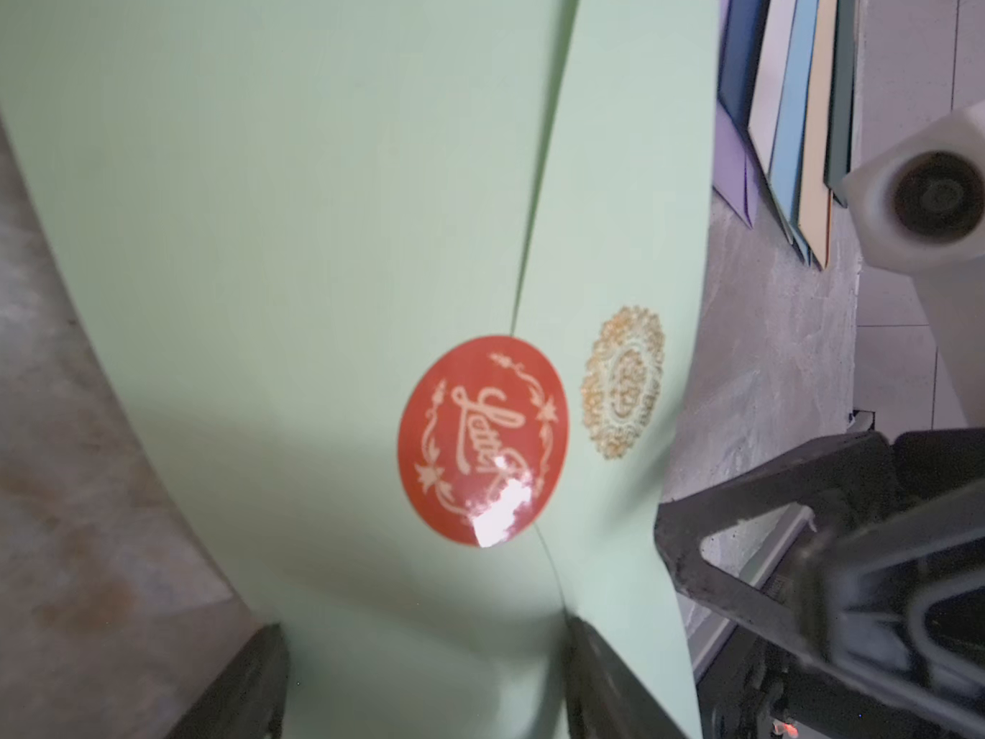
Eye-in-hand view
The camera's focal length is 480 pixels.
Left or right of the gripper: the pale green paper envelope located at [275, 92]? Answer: left
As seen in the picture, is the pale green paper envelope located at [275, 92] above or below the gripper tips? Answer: above
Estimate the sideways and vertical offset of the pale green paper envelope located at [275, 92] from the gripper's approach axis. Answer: 2.0cm left and 8.9cm up
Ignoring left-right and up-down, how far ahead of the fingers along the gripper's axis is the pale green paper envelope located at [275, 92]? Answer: 0.7cm
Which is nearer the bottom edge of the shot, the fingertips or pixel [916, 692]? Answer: pixel [916, 692]
